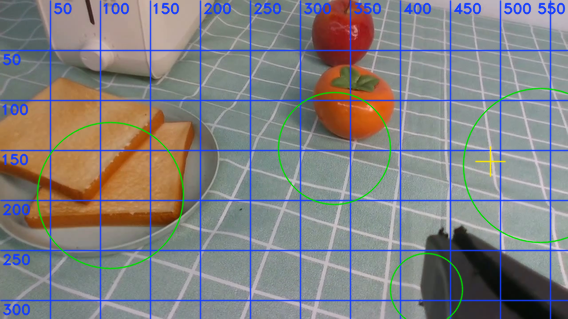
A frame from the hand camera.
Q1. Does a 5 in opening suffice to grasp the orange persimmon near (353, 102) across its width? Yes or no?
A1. Yes.

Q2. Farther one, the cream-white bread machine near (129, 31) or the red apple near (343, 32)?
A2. red apple

